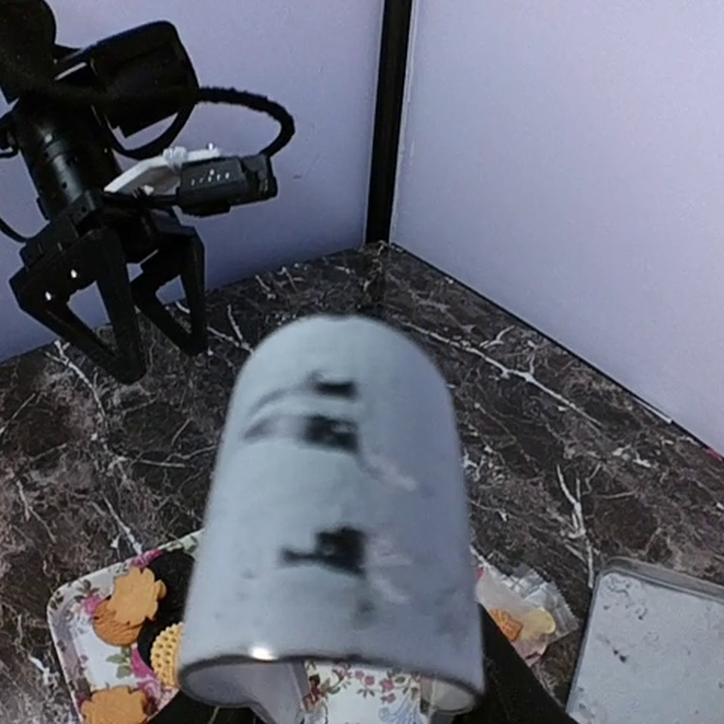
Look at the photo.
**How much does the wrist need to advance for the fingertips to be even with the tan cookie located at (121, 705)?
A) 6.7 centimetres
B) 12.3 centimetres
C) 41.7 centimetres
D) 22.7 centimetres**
A)

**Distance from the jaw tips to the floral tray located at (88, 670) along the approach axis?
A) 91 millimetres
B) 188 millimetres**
A)

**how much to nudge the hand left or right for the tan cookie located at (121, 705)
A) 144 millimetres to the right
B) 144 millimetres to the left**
B)

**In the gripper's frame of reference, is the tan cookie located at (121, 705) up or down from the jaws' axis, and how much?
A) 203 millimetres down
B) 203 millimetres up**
A)

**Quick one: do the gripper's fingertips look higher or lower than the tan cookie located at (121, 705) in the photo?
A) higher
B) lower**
A)

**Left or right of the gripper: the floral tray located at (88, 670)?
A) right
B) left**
B)

